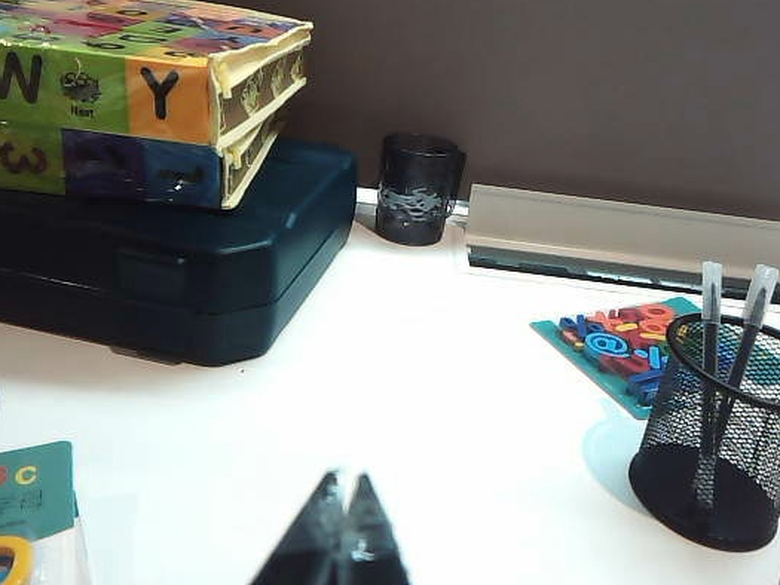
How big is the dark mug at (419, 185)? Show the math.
Actual size ≈ 11.8 cm
Edges: (413, 243), (425, 136)
Apparent size = sqrt((425 - 413)^2 + (243 - 136)^2) = 108 px
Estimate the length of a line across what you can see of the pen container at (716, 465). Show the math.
Actual size ≈ 12.7 cm
Edges: (674, 529), (773, 330)
Apparent size = sqrt((773 - 674)^2 + (529 - 330)^2) = 222 px
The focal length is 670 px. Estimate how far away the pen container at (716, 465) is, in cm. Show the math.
Depth = focal length * actual size / apparent size = 670 * 12.7 / 222 = 38.3 cm
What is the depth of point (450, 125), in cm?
72.1
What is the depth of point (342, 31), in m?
0.68
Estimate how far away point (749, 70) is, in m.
0.69
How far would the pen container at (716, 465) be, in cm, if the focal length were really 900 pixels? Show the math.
Depth = focal length * actual size / apparent size = 900 * 12.7 / 222 = 51.5 cm
